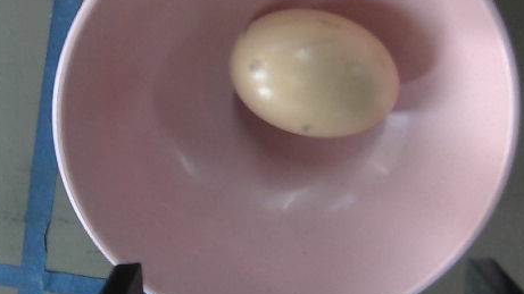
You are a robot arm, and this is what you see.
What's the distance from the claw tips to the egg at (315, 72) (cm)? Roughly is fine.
6cm
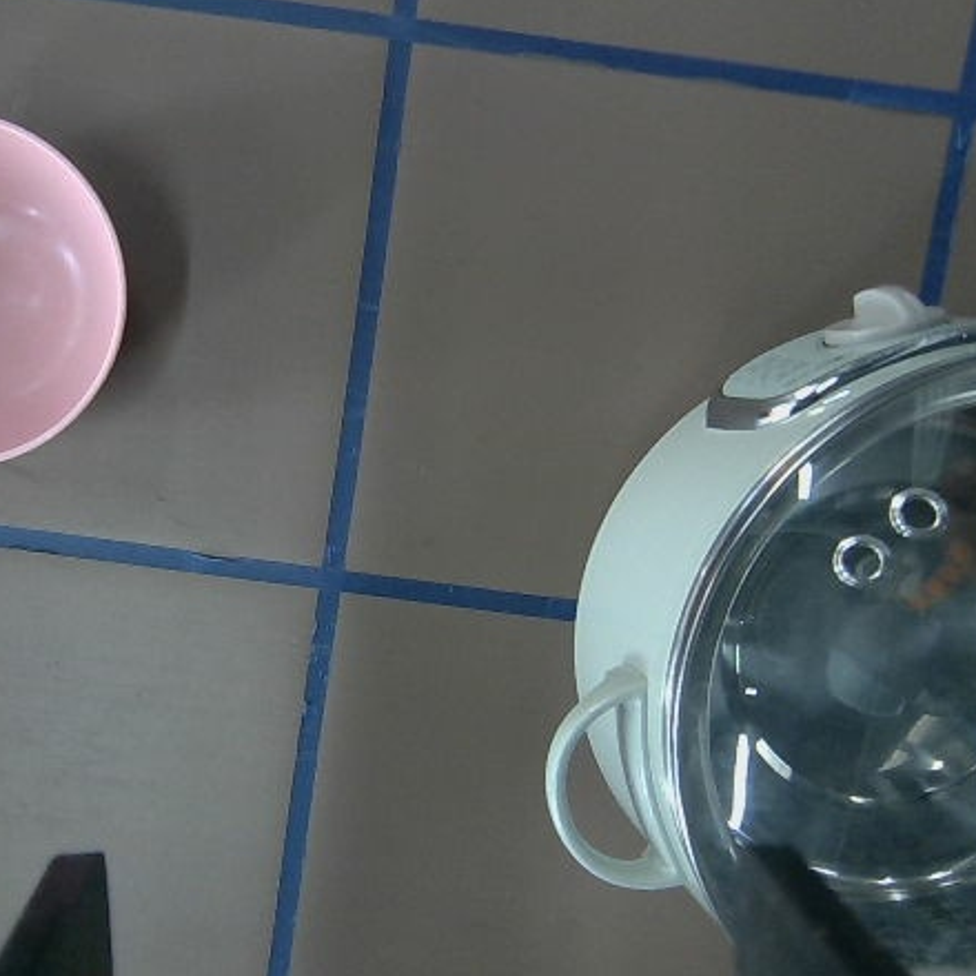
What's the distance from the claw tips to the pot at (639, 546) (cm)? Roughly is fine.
24cm
